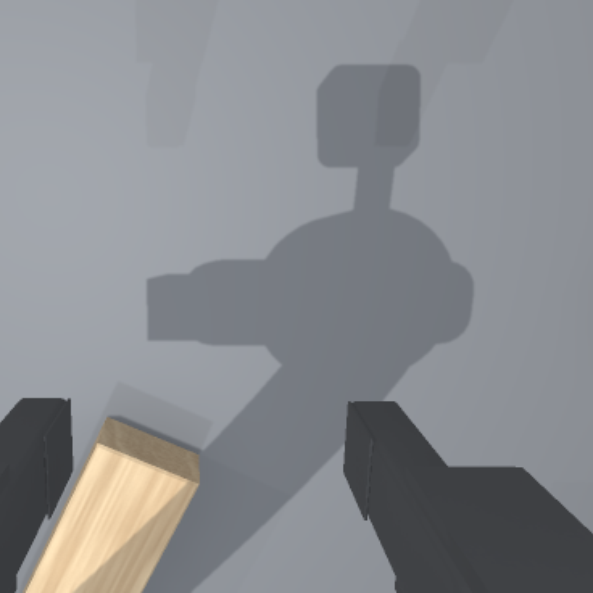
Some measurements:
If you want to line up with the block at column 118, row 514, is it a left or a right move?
left
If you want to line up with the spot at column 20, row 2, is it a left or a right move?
left
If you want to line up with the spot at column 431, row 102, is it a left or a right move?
right
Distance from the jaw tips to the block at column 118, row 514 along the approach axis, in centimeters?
8.5cm
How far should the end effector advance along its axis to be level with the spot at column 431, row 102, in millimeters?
112mm
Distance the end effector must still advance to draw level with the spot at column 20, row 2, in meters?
0.106m
